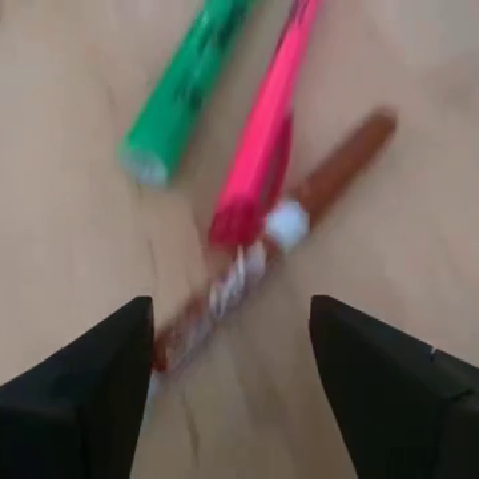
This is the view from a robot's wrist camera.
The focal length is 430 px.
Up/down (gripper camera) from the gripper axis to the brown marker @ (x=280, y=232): up
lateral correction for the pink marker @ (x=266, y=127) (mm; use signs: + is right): 11
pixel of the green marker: (x=186, y=85)
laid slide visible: no
